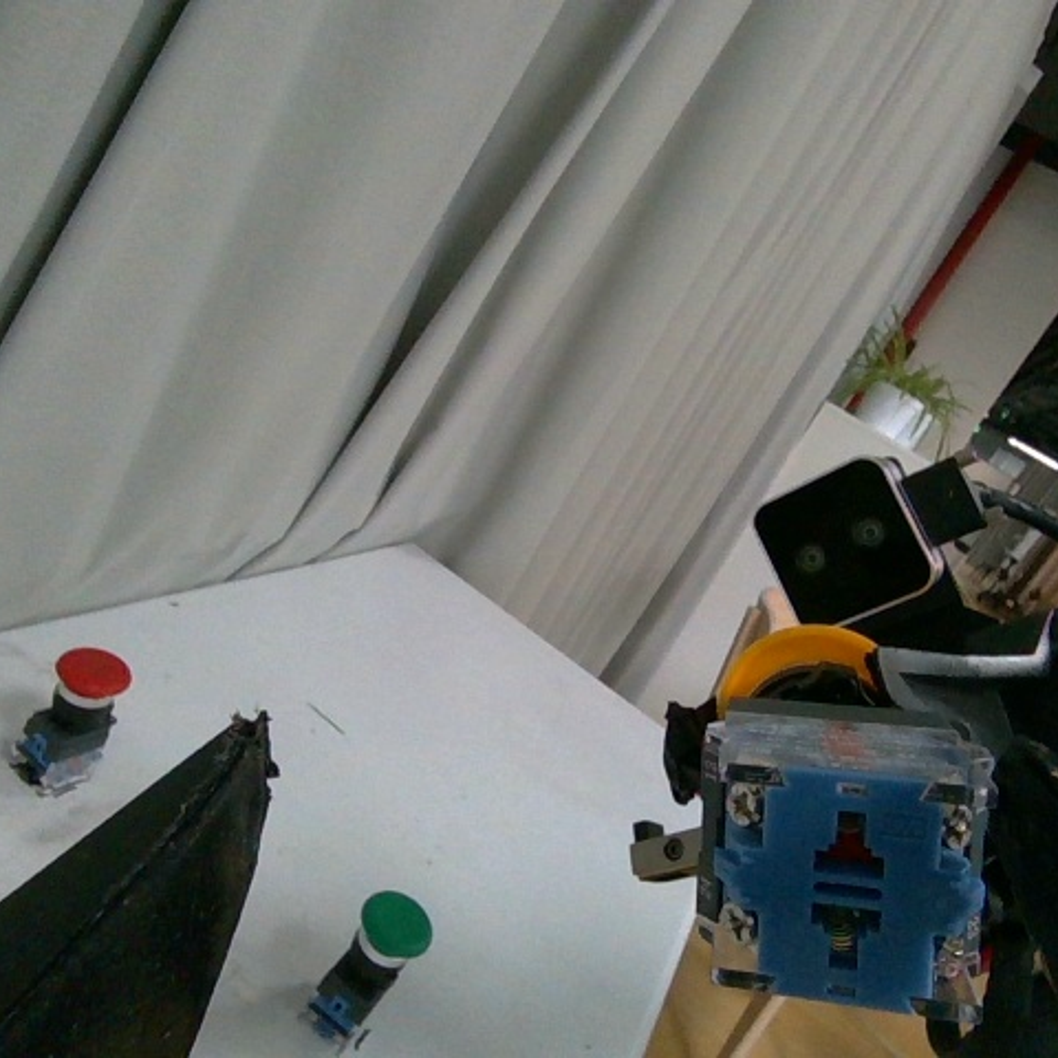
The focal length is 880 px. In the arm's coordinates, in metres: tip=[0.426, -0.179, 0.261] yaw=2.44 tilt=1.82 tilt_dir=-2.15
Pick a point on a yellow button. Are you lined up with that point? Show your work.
Yellow button: pixel (849, 860)
Where the gripper would land, going straight down: below the image
Offset right in the image ≈ 0.031 m
Offset up in the image ≈ -0.004 m
Image right, in the arm's axes = (cos(yaw), sin(yaw)) = (cos(2.44), sin(2.44)) = (-0.764, 0.645)
Image up, in the arm's axes = (-sin(yaw), cos(yaw)) = (-0.645, -0.764)
Move = offset right × image right + offset up × image up = 0.031 × (-0.764, 0.645) + (-0.004) × (-0.645, -0.764) = (-0.021, 0.023) m
New position = tip + move = (0.426, -0.179) + (-0.021, 0.023) = (0.405, -0.156) m
Distance to move = √((-0.021)² + 0.023²) = 0.031 m
Lined up (within 0.02 m)? 0.031 ≥ 0.02, so no
